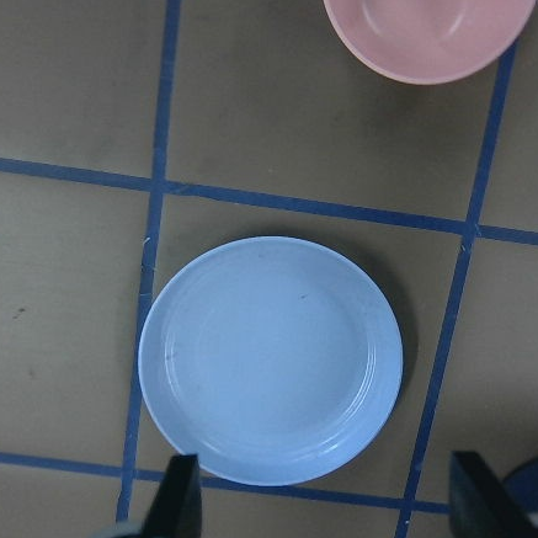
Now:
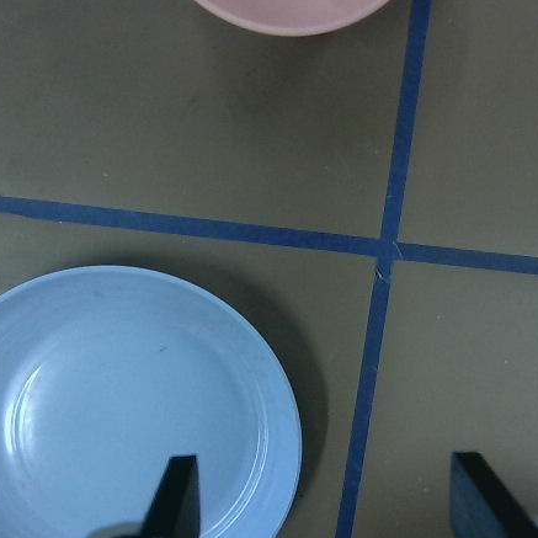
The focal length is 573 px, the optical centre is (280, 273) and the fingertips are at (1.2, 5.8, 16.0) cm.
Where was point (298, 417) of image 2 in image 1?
[401, 348]
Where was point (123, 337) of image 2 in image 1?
[276, 287]
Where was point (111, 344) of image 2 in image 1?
[267, 291]
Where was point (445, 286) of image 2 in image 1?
[511, 257]
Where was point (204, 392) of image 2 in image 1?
[331, 327]
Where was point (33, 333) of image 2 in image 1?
[215, 281]
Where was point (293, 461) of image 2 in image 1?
[395, 380]
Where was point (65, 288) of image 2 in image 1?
[240, 251]
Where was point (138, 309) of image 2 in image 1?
[289, 267]
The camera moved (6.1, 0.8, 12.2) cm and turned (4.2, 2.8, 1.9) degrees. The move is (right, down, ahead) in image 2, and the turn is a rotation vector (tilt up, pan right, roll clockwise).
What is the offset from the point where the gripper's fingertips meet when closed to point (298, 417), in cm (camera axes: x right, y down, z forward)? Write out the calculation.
Same point in image 1: (401, 348)
Lens distortion: small
With the camera's turn undone = (401, 348) rotated by (-4.2, -2.8, -1.9) degrees = (376, 387)
Shift in x = 376 - 298 = 78 px
Pixels from centre = 376 - 280 = 96 px
Depth = (focal length · move right - pixels from centre · move ahead) / shift = (573 · 6.1 - 96 · 12.2) / 78 = (3495.3 - 1171.2) / 78 = 2324.1 / 78 = 29.8 cm
Right of the camera = (x - centre x) · depth / focal length = (298 - 280) · 29.8 / 573 = 0.9 cm
Down from the camera = (y - centre y) · depth / focal length = (417 - 273) · 29.8 / 573 = 7.5 cm
Offset = (right, down, depth) - fingertips = (0.9, 7.5, 29.8) - (1.2, 5.8, 16.0) = (-0.3, 1.7, 13.8) cm
Between the fingers? no
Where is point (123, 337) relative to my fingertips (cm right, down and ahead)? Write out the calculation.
Same point in image 1: (276, 287)
Lens distortion: small
With the camera's turn undone = (276, 287) rotated by (-4.2, -2.8, -1.9) degrees = (249, 330)
Shift in x = 249 - 123 = 126 px
Pixels from centre = 249 - 280 = -31 px
Depth = (focal length · move right - pixels from centre · move ahead) / shift = (573 · 6.1 - (-31) · 12.2) / 126 = (3495.3 - (-378.2)) / 126 = 3873.5 / 126 = 30.7 cm
Right of the camera = (x - centre x) · depth / focal length = (123 - 280) · 30.7 / 573 = -8.4 cm
Down from the camera = (y - centre y) · depth / focal length = (337 - 273) · 30.7 / 573 = 3.4 cm
Offset = (right, down, depth) - fingertips = (-8.4, 3.4, 30.7) - (1.2, 5.8, 16.0) = (-9.6, -2.4, 14.7) cm
Between the fingers? no
